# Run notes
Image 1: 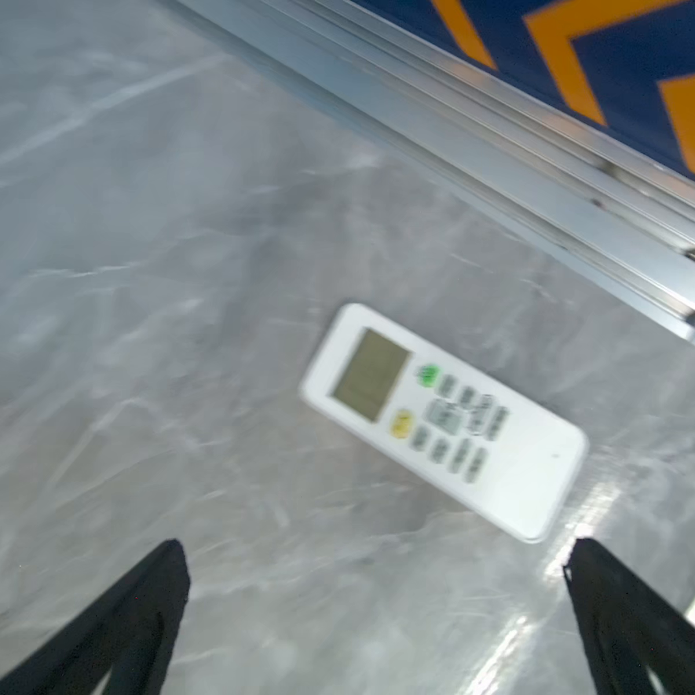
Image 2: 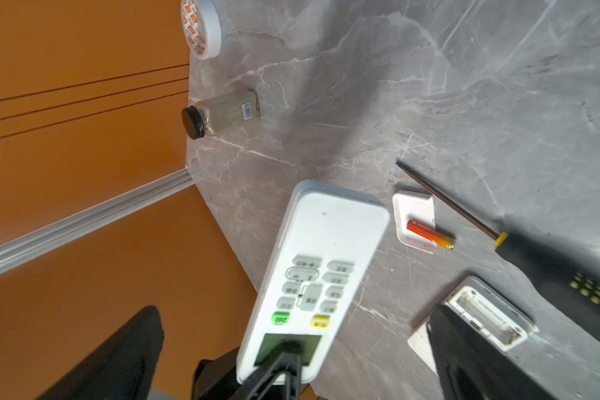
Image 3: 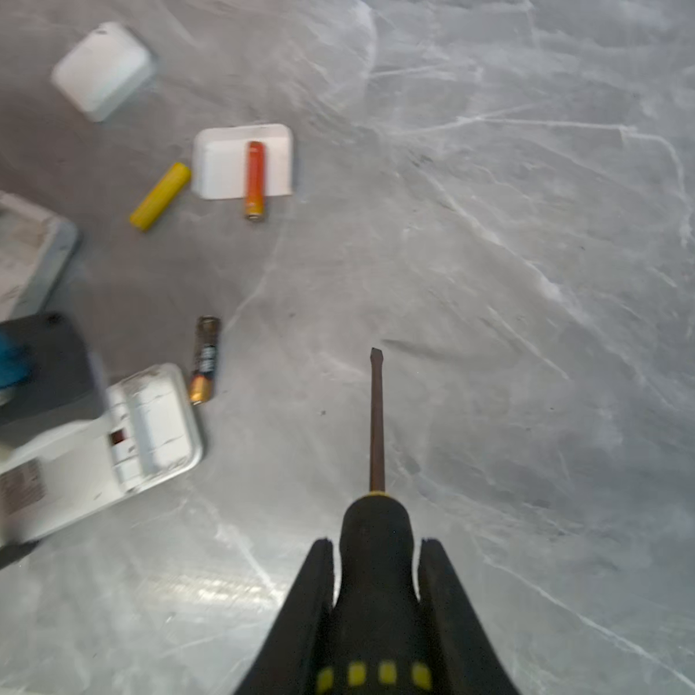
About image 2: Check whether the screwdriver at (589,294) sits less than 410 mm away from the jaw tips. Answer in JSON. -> {"answer": true}
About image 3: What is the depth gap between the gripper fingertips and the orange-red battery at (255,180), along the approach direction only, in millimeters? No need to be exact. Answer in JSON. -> {"answer_mm": 173}
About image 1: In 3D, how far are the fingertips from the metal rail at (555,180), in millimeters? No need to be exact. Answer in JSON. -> {"answer_mm": 217}
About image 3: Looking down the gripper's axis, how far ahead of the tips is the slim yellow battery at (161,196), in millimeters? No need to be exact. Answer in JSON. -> {"answer_mm": 174}
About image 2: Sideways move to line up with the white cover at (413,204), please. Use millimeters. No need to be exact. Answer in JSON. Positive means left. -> {"left_mm": -119}
